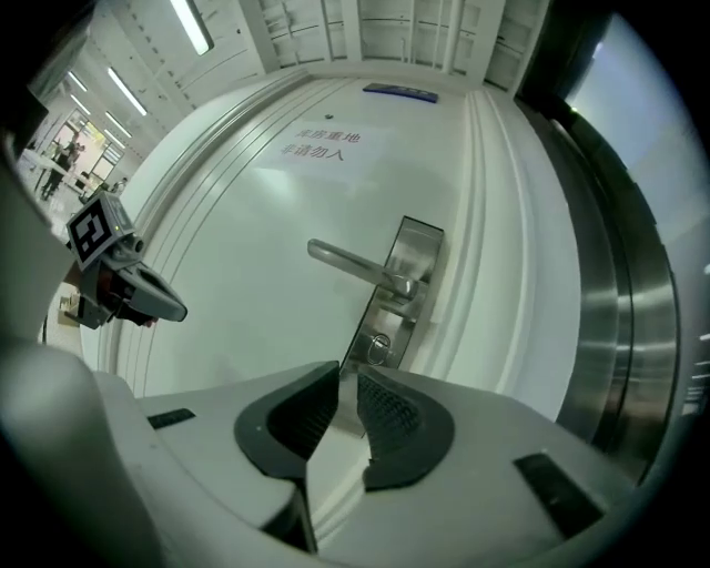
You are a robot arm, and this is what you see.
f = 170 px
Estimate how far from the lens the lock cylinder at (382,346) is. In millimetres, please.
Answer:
about 208 millimetres
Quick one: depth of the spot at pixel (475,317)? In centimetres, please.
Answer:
about 17.5 centimetres
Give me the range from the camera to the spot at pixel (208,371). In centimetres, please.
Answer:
about 21.9 centimetres
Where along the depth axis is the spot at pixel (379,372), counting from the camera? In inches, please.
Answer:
about 3.5 inches
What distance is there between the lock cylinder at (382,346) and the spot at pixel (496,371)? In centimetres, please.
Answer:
about 14.3 centimetres
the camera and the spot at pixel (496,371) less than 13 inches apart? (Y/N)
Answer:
Y
